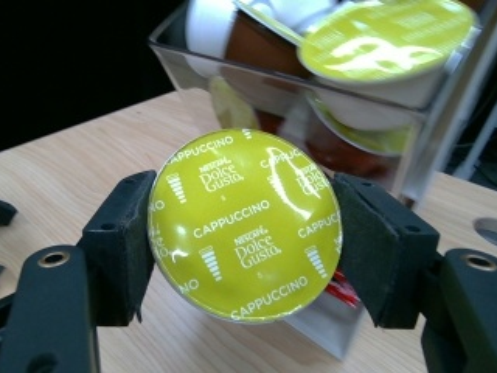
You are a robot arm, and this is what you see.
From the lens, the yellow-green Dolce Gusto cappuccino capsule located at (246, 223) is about 7.8 centimeters away.
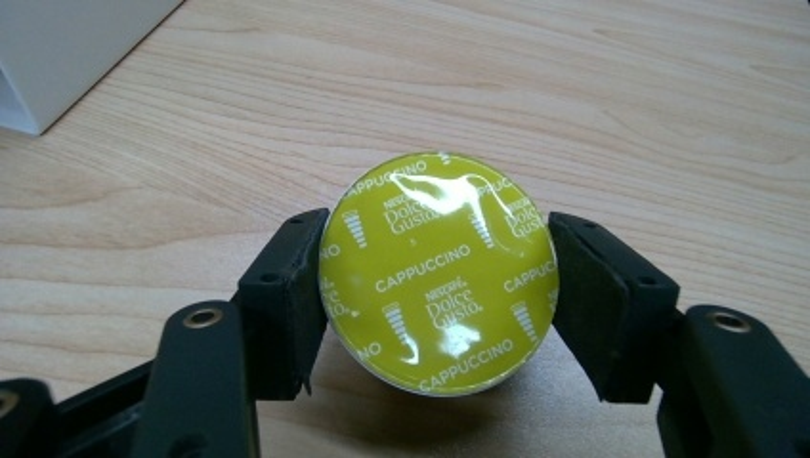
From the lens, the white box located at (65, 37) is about 14.6 centimeters away.
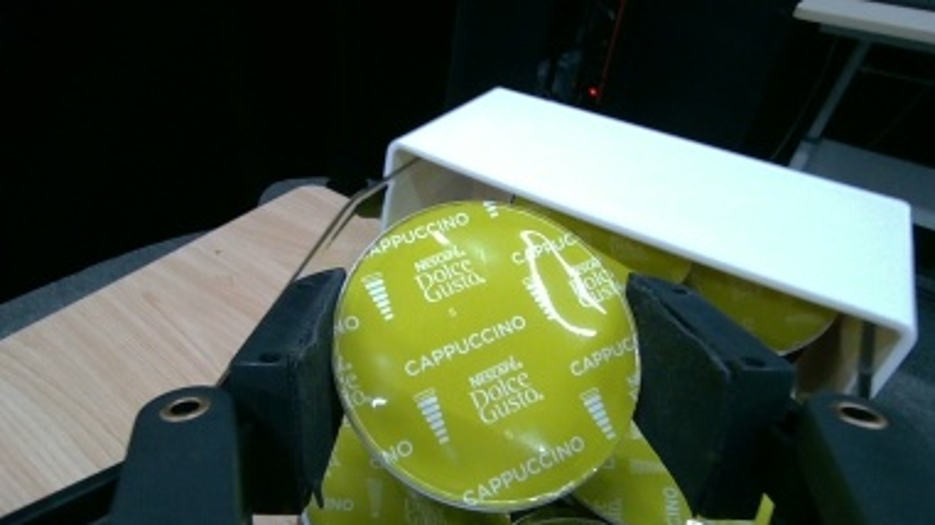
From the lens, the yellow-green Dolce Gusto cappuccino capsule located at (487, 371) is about 7.7 centimeters away.
